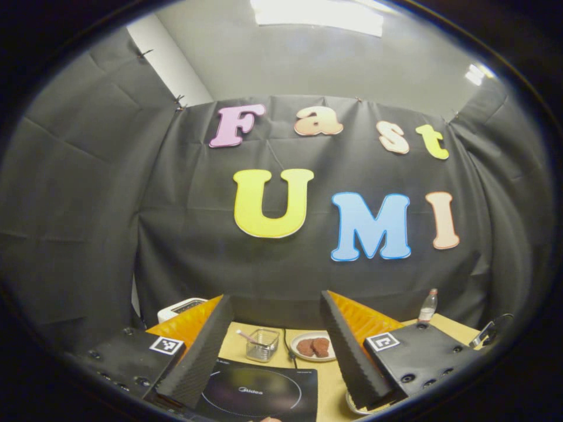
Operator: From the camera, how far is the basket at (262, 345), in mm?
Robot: 393 millimetres.
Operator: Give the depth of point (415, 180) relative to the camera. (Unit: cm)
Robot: 75.8 centimetres.
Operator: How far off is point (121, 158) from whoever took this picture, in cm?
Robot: 63.2 centimetres.
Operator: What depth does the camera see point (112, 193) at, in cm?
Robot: 58.9 centimetres.
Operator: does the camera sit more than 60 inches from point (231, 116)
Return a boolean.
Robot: False
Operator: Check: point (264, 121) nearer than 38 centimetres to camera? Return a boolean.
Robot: False
